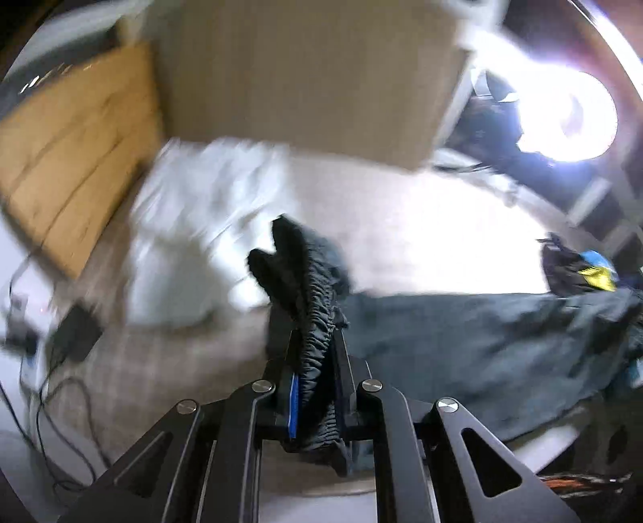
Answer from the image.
(1) How far into the scene is the spot at (465, 180), counting from the camera? No need to be exact.
Solution: 0.53 meters
(2) What's the distance to the spot at (166, 235) from the camera position? No need to be exact.
Solution: 0.28 meters
(3) Calculate the distance from the spot at (312, 439) to the spot at (454, 278). No need to be exact.
Solution: 0.34 meters
(4) Checking: how far is the spot at (312, 439) from my camera right now? No need to be exact.
Solution: 0.08 meters
